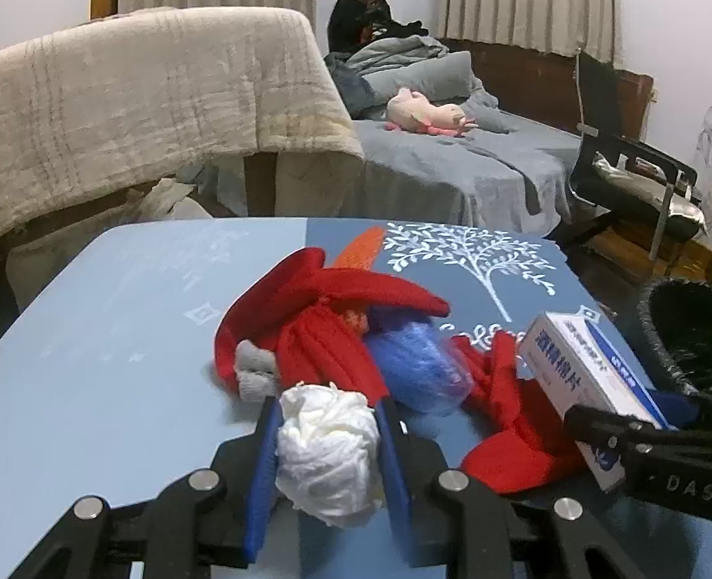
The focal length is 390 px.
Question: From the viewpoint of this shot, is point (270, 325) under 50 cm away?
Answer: yep

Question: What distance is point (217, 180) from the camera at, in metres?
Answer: 1.875 m

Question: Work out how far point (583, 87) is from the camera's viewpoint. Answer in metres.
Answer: 1.087 m

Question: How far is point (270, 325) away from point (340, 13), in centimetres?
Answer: 321.3 cm

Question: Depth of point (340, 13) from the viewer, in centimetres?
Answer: 252.6 cm

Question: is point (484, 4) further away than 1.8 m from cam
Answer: yep

